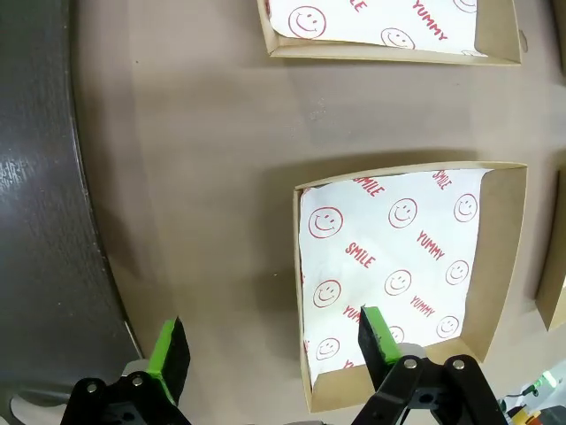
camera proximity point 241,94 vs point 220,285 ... Point 241,94.
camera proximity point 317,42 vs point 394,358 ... Point 394,358.
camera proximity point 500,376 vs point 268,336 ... Point 268,336.
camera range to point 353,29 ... 133 millimeters.
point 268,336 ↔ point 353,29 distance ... 174 millimeters.
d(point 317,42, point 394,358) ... 139 millimeters.
